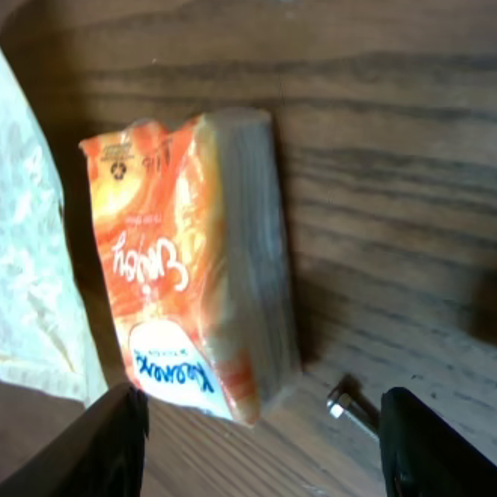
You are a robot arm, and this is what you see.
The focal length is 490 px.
From the lens, the small orange packet is about 0.109 m away.
For the small orange packet, the width is 0.051 m.
